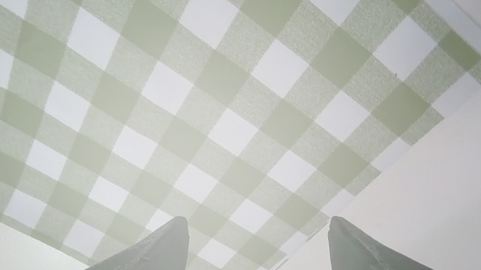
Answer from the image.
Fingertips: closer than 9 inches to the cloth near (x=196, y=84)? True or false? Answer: True
